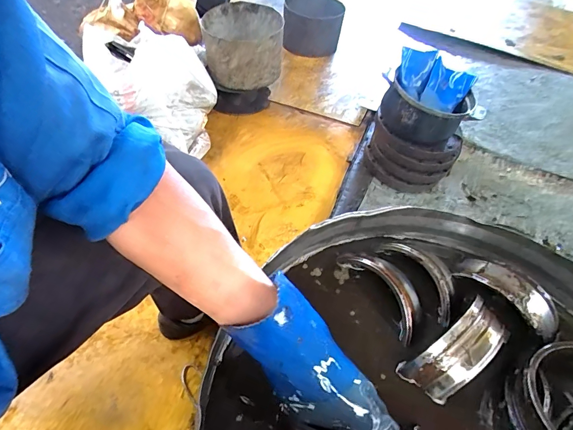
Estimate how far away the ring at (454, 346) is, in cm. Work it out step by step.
Edge pixels: (415, 385), (496, 316)
Real span ≈ 13.2 cm
Span in the image = √((496 - 415)² + (385 - 316)²) = 106 px
Focal length ≈ 360 px
Distance = focal length × real span / span in the image = 360 × 13.2 / 106 = 44.8 cm
